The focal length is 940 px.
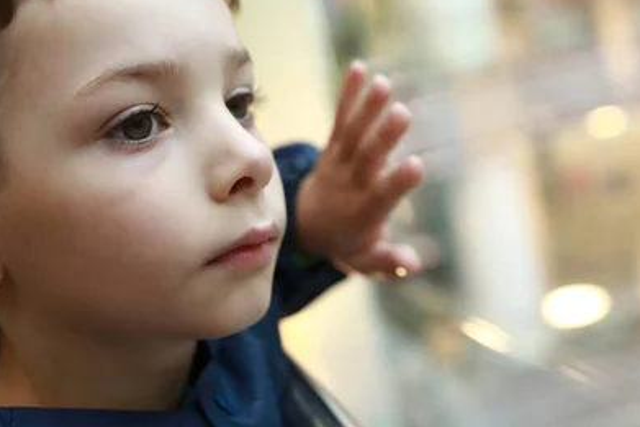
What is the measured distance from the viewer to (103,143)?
15.6 inches

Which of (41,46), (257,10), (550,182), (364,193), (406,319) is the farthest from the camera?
(550,182)

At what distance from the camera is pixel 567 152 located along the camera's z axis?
203cm

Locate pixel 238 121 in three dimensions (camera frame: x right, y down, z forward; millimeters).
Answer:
(-38, -42, 432)

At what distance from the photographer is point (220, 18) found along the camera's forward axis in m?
0.42

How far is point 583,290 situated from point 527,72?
3.66ft

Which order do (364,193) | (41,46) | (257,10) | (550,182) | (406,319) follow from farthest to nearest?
1. (550,182)
2. (406,319)
3. (257,10)
4. (364,193)
5. (41,46)

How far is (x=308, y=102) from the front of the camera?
0.99m

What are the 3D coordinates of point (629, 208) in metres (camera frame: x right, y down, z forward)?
(0.59, -0.01, 1.76)

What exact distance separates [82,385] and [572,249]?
4.02 ft

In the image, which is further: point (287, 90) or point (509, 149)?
point (509, 149)

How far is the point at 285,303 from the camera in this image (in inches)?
23.6

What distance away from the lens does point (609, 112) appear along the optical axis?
2247 millimetres

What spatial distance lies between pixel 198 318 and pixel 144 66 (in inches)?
4.4

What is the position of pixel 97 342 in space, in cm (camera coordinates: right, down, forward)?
(-11, 6, 45)

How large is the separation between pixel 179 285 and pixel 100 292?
0.04 m

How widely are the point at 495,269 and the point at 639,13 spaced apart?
68.7 inches

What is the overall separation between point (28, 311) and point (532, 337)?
2.95 ft

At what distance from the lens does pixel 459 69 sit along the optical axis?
79.2 inches

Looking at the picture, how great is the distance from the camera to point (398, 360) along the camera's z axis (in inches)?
45.5

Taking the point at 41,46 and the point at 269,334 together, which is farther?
the point at 269,334

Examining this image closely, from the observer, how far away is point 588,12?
2.88 metres
